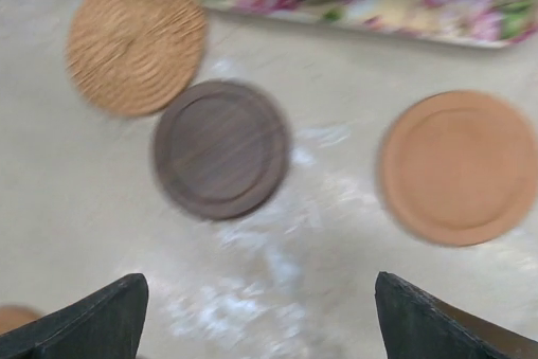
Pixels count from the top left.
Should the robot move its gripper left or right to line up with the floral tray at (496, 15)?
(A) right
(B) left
A
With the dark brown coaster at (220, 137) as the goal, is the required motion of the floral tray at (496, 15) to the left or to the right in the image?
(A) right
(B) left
B
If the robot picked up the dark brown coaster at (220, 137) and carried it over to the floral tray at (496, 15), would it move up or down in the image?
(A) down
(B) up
B
